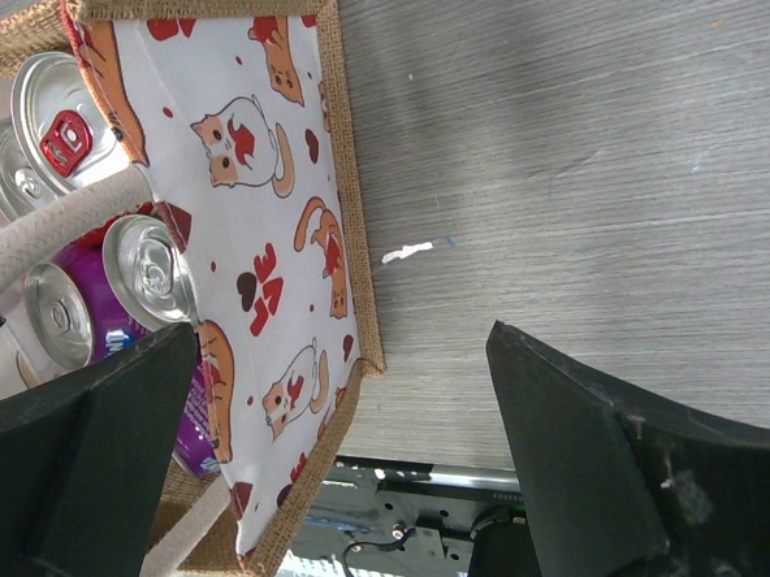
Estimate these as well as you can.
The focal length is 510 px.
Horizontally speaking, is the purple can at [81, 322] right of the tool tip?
no
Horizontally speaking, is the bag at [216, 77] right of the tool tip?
no
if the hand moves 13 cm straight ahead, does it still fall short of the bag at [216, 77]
no
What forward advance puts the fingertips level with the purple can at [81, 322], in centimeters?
Roughly 5.0 cm.
